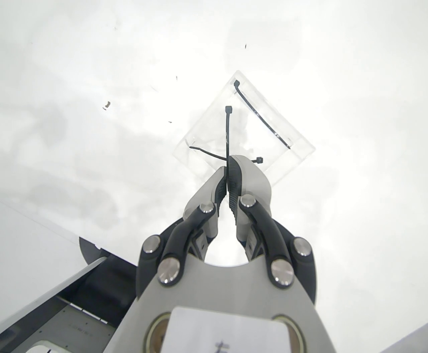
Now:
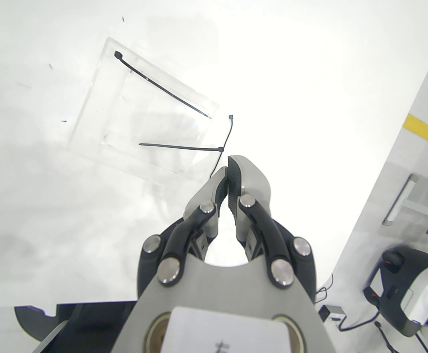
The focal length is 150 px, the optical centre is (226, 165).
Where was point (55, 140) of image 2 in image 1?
[159, 135]
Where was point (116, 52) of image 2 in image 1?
[236, 81]
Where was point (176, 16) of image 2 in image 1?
[296, 48]
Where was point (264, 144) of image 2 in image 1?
[340, 193]
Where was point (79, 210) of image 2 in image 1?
[155, 192]
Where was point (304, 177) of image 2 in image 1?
[377, 244]
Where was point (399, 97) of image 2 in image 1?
out of view
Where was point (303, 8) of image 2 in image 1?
out of view
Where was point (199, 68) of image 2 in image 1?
[299, 100]
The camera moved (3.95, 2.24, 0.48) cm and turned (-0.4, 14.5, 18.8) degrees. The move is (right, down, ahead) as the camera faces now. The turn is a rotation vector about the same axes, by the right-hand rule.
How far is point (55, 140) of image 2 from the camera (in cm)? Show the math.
Match in image 1: (159, 135)
Lens distortion: small
Corrected for the turn = (159, 135) rotated by (0.4, -14.5, -18.8) degrees = (99, 163)
Disparity in x = 99 - 55 = 44 px
Pixels from centre = 99 - 226 = -127 px
Depth = (focal length × move right - pixels from centre × move ahead) / disparity = (150 × 3.95 - (-127) × 0.48) / 44 = (592.5 - (-60.96)) / 44 = 653.46 / 44 = 14.9 cm
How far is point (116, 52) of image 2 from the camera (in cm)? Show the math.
Match in image 1: (236, 81)
Lens distortion: small
Corrected for the turn = (236, 81) rotated by (0.4, -14.5, -18.8) degrees = (169, 84)
Disparity in x = 169 - 116 = 53 px
Pixels from centre = 169 - 226 = -57 px
Depth = (focal length × move right - pixels from centre × move ahead) / disparity = (150 × 3.95 - (-57) × 0.48) / 53 = (592.5 - (-27.36)) / 53 = 619.86 / 53 = 11.7 cm
